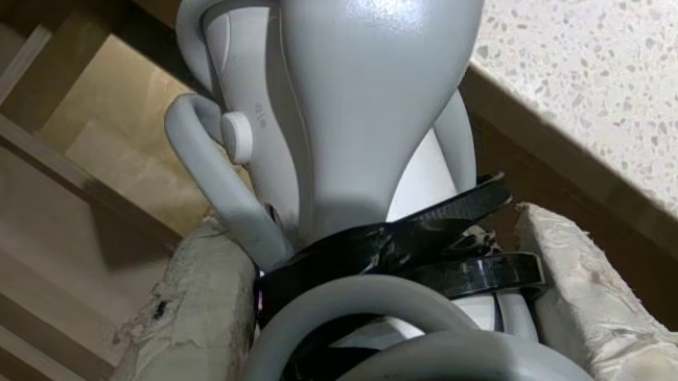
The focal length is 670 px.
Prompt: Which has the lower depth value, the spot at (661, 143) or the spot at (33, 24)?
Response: spot at (661, 143)

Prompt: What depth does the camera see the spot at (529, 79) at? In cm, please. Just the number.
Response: 30.1

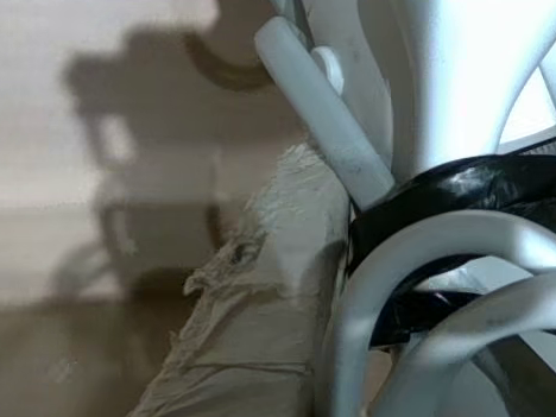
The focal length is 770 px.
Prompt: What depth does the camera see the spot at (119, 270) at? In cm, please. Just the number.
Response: 32.7

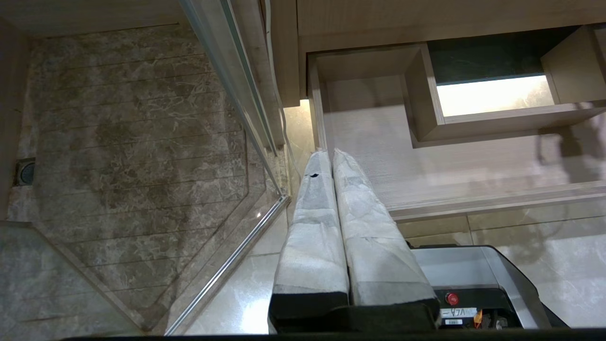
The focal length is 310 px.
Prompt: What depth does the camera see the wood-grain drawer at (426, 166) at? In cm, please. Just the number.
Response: 75.3

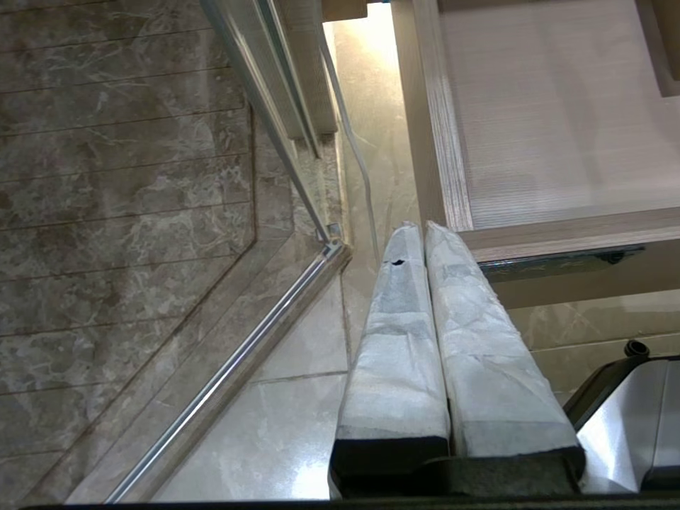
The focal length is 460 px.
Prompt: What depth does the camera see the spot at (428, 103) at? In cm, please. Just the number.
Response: 30.5

